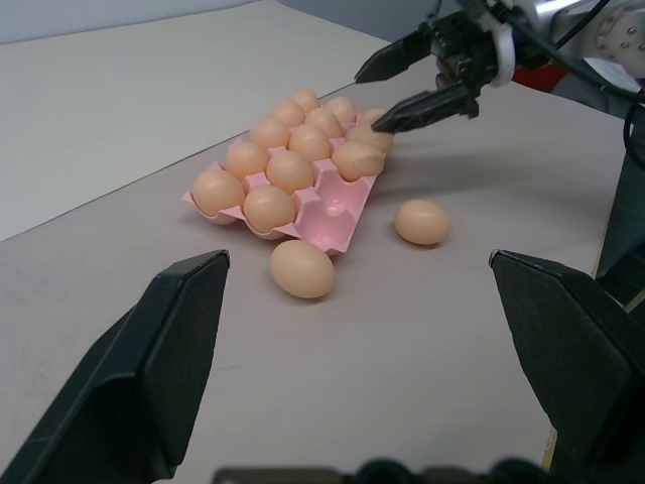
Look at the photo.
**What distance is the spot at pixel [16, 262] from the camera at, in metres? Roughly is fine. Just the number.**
0.27

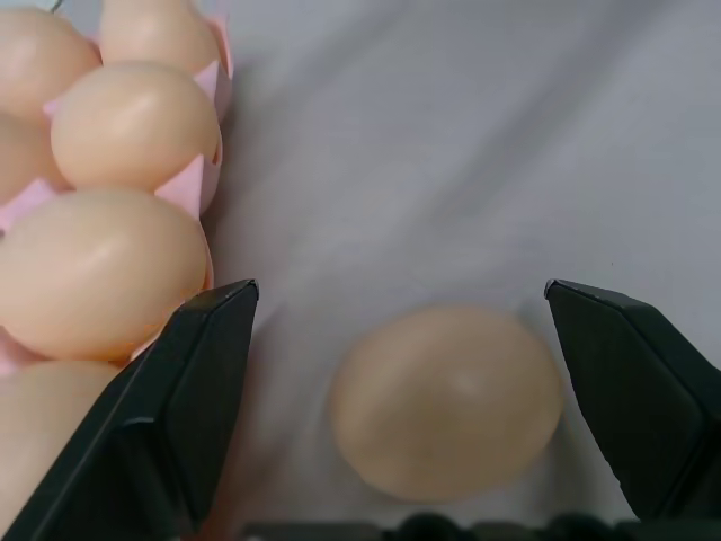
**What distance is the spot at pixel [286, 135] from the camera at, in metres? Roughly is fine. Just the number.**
0.16

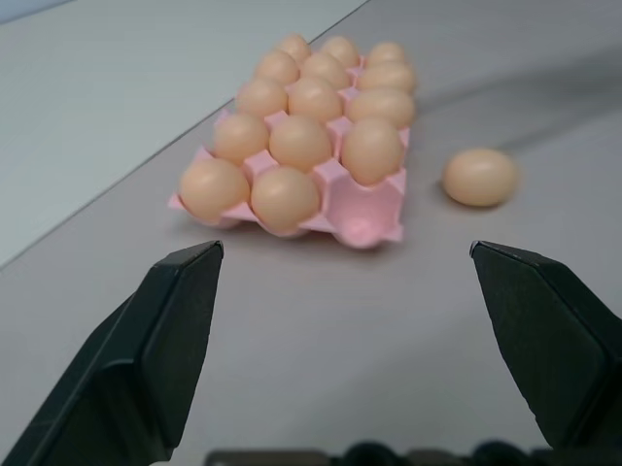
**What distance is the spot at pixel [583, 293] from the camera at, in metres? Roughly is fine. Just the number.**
0.07

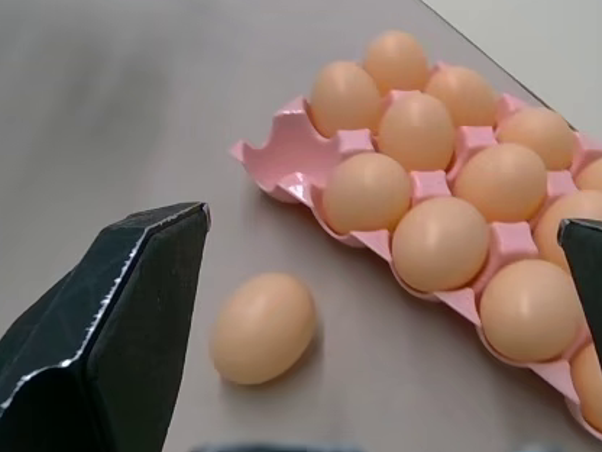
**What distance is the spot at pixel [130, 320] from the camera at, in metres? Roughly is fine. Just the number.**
0.07

